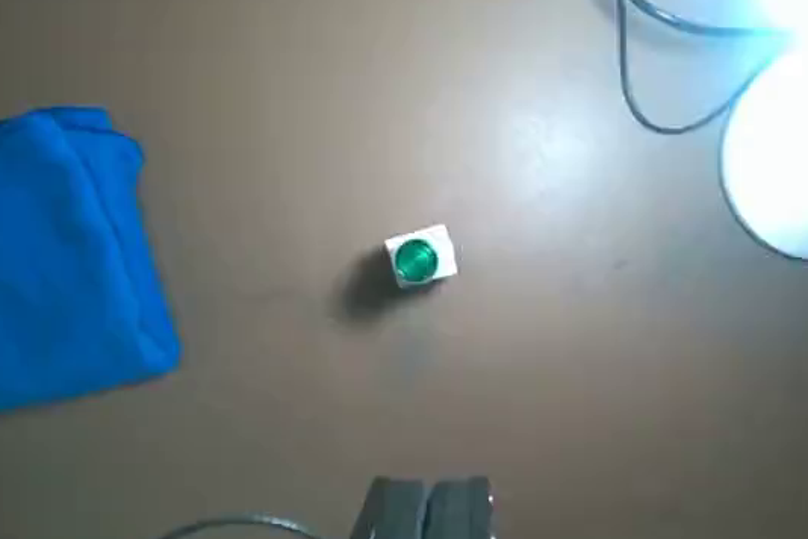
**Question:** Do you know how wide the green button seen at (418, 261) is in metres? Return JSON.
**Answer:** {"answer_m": 0.023}

